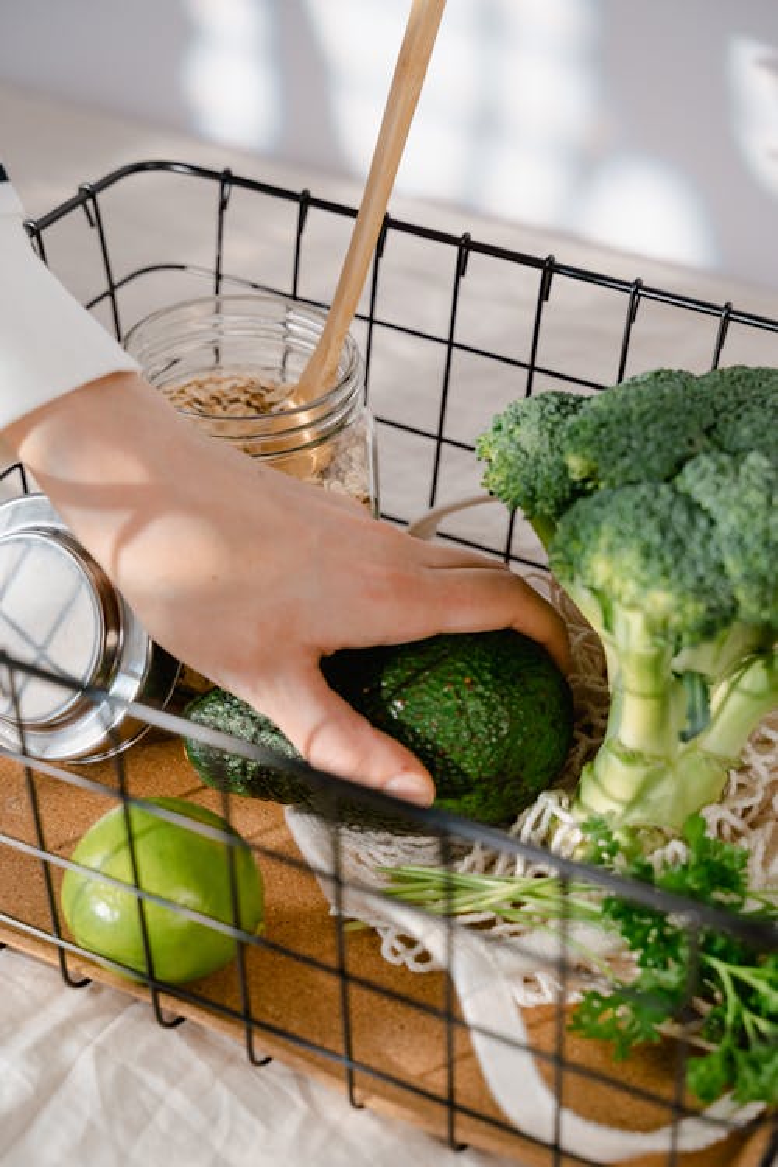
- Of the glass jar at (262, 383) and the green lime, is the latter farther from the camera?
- No
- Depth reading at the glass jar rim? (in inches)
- 35.0 in
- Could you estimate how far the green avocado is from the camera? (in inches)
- 28.3 in
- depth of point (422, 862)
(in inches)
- 29.6 in
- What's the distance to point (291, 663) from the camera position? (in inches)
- 28.1 in
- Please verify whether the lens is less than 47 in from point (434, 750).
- Yes
